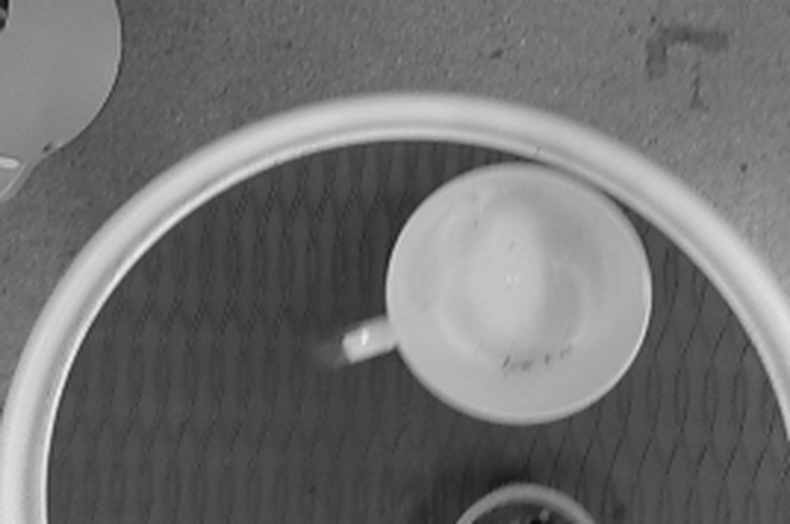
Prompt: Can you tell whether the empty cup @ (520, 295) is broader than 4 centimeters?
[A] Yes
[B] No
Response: A

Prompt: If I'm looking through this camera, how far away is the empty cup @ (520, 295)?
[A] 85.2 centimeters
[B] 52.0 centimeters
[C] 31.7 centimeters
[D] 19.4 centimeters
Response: C

